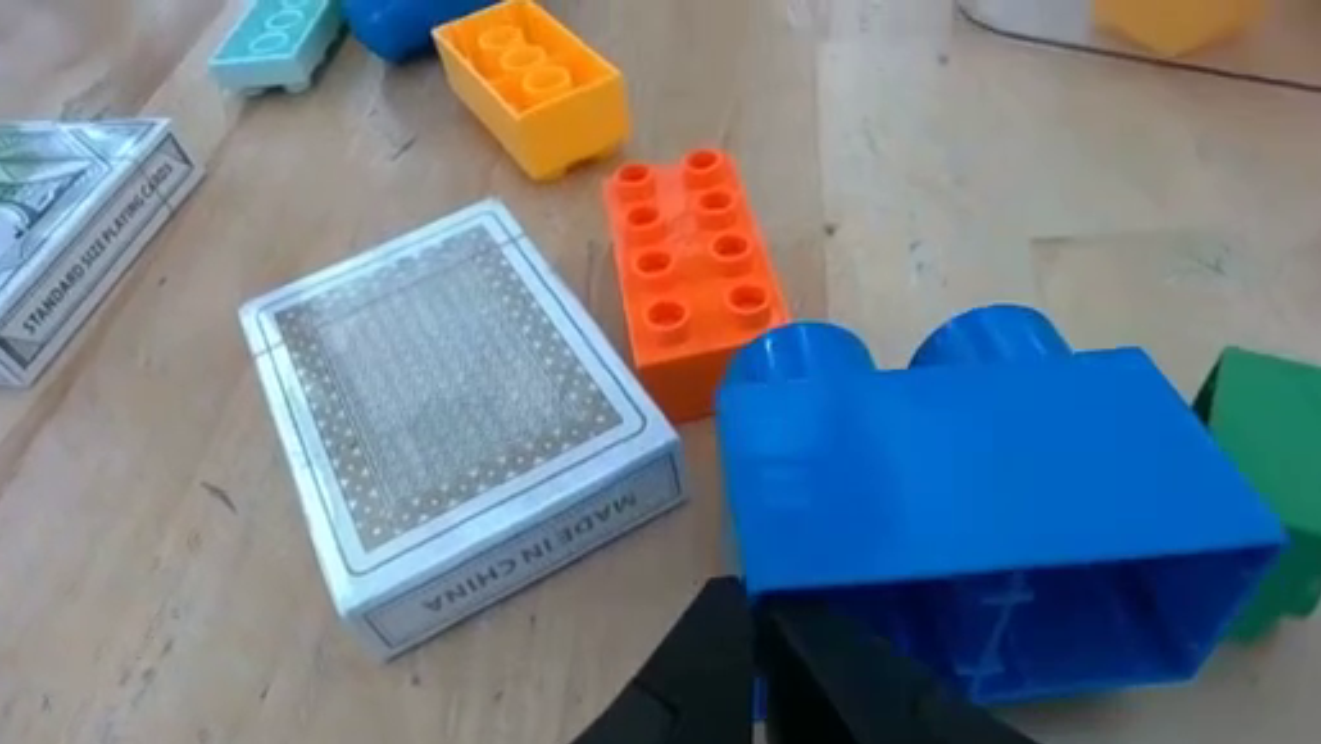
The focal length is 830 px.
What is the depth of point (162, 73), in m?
0.305
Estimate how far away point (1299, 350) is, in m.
0.166
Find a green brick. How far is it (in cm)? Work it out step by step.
Position in the image: (1276, 406)
Edge pixels: (1283, 359), (1319, 601)
Span in pixels = sqrt((1319 - 1283)^2 + (601 - 359)^2) = 245 px
Actual span ≈ 3.6 cm
Depth = focal length * actual span / span in pixels = 830 * 3.6 / 245 = 12.2 cm
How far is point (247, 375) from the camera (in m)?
0.201
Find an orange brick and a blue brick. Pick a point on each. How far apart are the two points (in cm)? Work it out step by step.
Orange brick: pixel (691, 252), depth ≈ 17.7 cm
Blue brick: pixel (999, 491), depth ≈ 10.5 cm
Offset in the image plane ≈ 6.1 cm
Depth offset = 17.7 - 10.5 = 7.2 cm
Total distance = sqrt(offset in the image plane^2 + depth offset^2) = sqrt(6.1^2 + 7.2^2) = 9.4 cm
